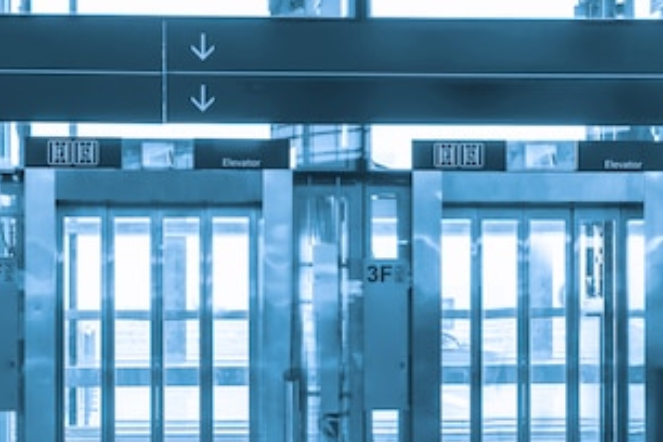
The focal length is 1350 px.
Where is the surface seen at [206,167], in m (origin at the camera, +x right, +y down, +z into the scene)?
(-0.89, -0.38, 9.58)

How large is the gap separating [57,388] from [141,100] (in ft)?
7.47

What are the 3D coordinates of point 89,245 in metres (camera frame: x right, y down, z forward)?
(-1.83, 0.18, 10.10)

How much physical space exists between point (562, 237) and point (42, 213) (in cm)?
402

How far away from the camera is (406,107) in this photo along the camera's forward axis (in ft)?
31.0

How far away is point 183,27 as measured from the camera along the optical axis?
9240mm

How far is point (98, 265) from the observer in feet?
33.1

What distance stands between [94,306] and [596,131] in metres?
3.91

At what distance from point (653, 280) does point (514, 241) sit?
1.08 metres

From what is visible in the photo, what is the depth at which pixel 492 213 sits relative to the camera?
34.7 feet

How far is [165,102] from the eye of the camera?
9.16 metres

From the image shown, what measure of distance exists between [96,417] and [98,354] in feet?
1.57

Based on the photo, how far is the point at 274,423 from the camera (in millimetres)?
9613

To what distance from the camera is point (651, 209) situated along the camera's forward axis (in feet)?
33.4

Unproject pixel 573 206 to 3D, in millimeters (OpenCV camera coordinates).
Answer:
(1859, -102, 10665)

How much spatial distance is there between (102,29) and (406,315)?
9.71 feet

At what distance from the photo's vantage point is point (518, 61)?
960 cm

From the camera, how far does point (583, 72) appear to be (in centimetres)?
963
